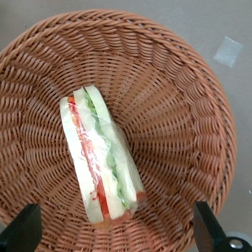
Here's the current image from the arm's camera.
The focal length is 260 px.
Give an estimate of the distance between the sandwich at (101, 162) and the basket at (186, 81). Report lengths in cm. Measured in 3D, the distance from the sandwich at (101, 162) to the basket at (186, 81) is 12.9 centimeters.
Could a parallel gripper set to 2 centimeters close around the sandwich at (101, 162)? Return a boolean. false
At what distance from the camera does the sandwich at (101, 162) appear (cm)? The camera's distance to the sandwich at (101, 162) comes out to 24.0 centimeters.
